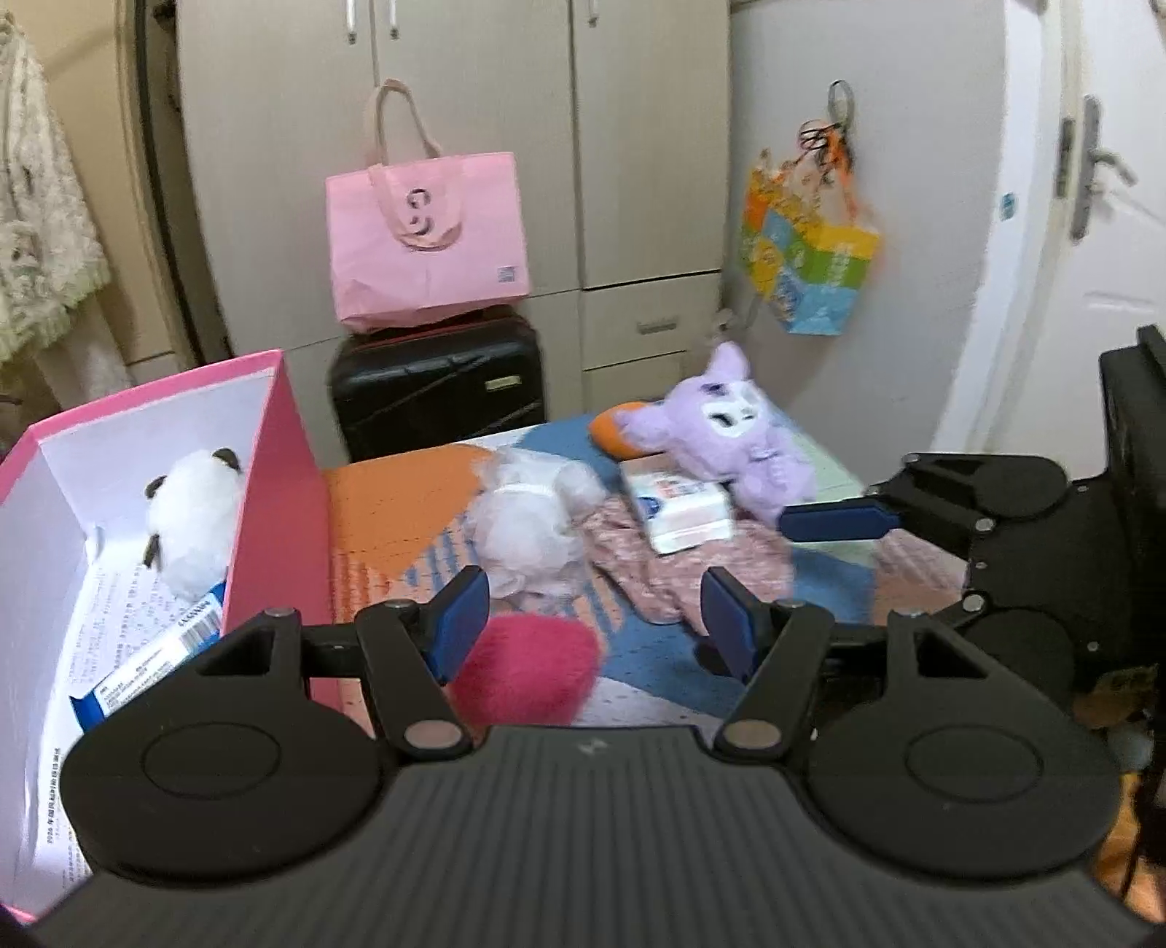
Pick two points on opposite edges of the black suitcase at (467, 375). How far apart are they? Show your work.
Actual span ~ 34.1 cm
Edges: (333, 404), (541, 360)
Apparent span = sqrt((541 - 333)**2 + (404 - 360)**2) = 213 px
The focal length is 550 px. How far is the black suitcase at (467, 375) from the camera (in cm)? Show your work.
Distance = focal length * actual span / apparent span = 550 * 34.1 / 213 = 88.1 cm
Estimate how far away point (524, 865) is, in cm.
3.9
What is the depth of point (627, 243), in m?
1.054
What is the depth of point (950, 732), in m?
0.051
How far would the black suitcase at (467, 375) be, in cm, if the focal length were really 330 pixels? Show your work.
Distance = focal length * actual span / apparent span = 330 * 34.1 / 213 = 52.8 cm
